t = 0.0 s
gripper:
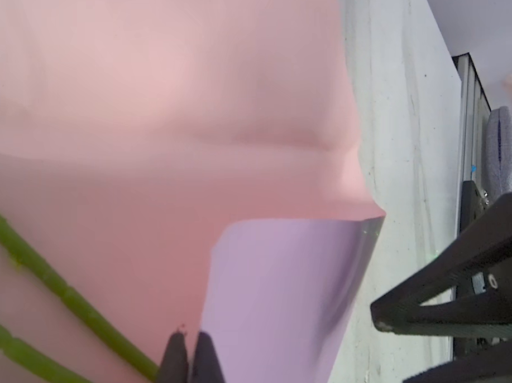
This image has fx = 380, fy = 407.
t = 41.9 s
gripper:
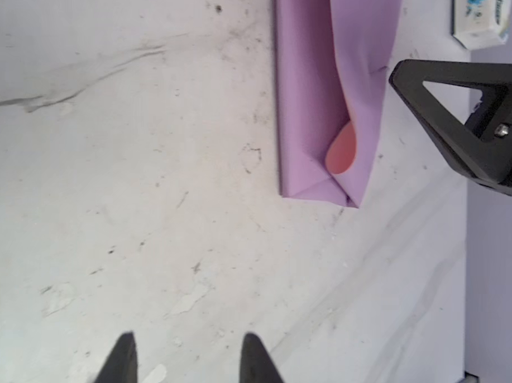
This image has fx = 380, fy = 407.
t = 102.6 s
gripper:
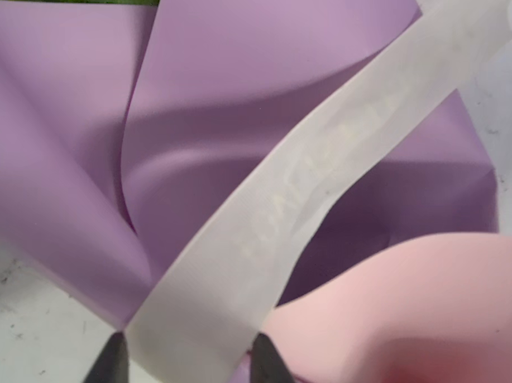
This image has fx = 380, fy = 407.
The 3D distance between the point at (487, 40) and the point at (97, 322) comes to 7.1 inches.
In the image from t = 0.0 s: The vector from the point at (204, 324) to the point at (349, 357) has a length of 5.1 inches.
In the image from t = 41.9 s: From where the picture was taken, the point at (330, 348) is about 15.8 inches away.
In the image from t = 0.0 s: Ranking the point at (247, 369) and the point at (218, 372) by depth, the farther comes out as the point at (247, 369).
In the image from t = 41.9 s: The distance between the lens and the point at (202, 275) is 10.6 inches.
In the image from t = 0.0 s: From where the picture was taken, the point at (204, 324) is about 6.5 inches away.
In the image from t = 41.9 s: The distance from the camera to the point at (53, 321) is 7.5 inches.
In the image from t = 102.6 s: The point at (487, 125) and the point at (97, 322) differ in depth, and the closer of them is the point at (97, 322).
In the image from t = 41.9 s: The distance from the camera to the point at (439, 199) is 24.4 inches.
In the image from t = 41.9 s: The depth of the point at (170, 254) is 9.7 inches.
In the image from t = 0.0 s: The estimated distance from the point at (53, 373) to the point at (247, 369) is 3.6 inches.
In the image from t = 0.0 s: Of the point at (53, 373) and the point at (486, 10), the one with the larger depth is the point at (486, 10).
